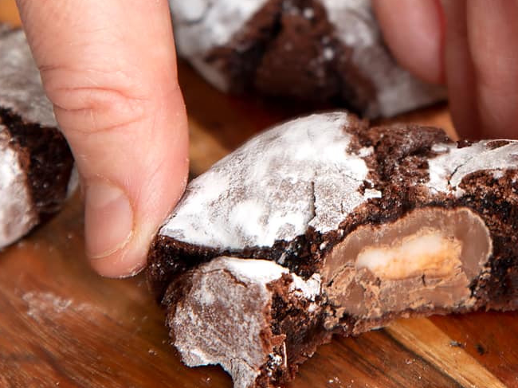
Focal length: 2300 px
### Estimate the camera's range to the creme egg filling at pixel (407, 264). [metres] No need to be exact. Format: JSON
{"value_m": 0.39}

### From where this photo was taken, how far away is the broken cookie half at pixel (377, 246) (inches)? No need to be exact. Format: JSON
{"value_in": 15}

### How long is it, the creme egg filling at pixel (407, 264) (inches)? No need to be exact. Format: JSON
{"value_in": 1}

